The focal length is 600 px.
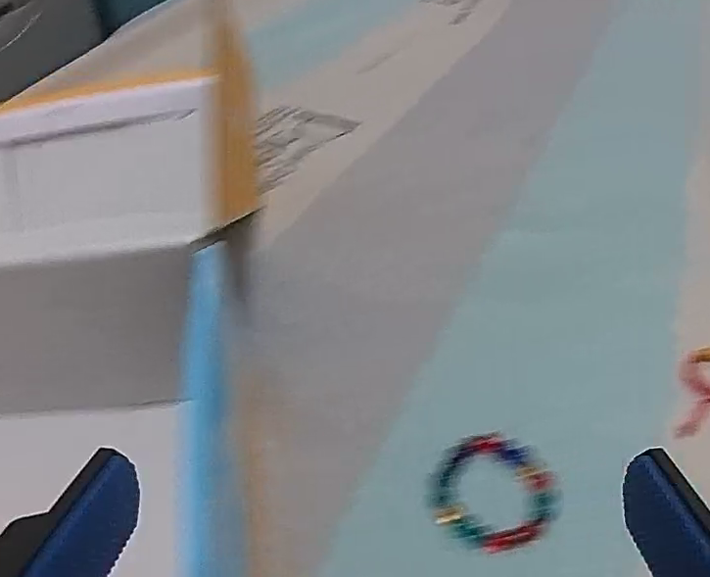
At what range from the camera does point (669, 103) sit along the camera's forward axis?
2.011 feet

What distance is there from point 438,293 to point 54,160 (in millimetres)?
342

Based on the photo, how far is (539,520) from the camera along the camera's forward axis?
0.921 ft

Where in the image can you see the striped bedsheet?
[566,201]

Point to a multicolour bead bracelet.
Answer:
[495,506]

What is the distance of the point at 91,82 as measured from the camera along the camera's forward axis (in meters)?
0.701

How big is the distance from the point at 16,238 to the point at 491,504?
445 millimetres

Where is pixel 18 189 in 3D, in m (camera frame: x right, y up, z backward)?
(-0.299, 0.087, -0.469)

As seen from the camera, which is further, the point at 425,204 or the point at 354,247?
the point at 425,204

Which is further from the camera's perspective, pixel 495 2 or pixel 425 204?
pixel 495 2

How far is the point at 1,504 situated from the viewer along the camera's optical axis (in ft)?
0.972

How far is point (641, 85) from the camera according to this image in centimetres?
64.4

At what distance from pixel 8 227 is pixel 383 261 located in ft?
1.103

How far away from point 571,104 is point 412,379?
41.7cm

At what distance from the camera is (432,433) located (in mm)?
324

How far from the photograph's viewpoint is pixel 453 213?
476 mm

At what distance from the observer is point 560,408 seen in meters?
0.331

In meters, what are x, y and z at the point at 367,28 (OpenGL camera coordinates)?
(0.015, 0.358, -0.780)

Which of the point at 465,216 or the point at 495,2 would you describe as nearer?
the point at 465,216
